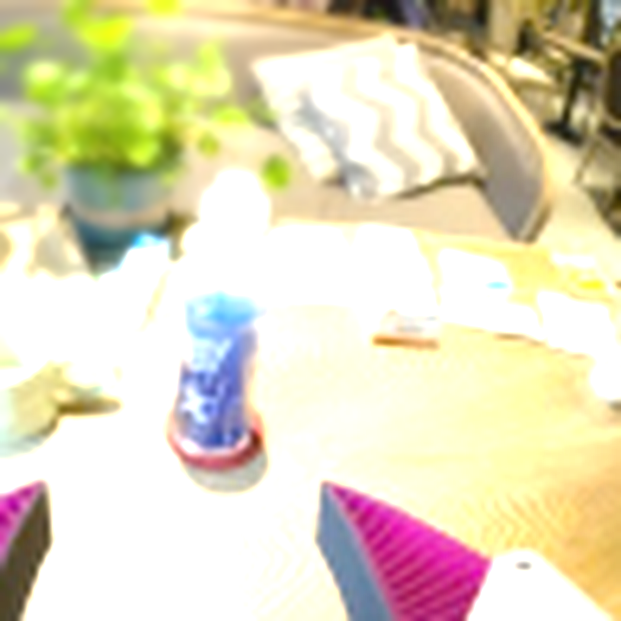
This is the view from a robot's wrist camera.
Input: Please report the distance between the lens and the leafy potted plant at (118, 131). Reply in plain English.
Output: Somewhere near 54.2 cm.
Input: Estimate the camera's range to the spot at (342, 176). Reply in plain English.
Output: Its depth is about 138.0 cm.
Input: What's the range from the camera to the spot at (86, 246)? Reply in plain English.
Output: It's about 63.2 cm away.
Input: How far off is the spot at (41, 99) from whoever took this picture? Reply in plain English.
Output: 50.4 cm from the camera.
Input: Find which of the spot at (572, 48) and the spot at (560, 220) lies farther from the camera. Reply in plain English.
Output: The spot at (572, 48), I'd say.
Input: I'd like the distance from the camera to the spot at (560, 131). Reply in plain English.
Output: About 403.5 cm from the camera.
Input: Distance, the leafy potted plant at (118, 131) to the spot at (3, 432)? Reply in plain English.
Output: ~32.9 cm
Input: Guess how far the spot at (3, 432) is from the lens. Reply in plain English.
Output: Its depth is about 40.3 cm.
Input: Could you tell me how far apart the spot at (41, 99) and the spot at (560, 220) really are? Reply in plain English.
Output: Approximately 273.9 cm.
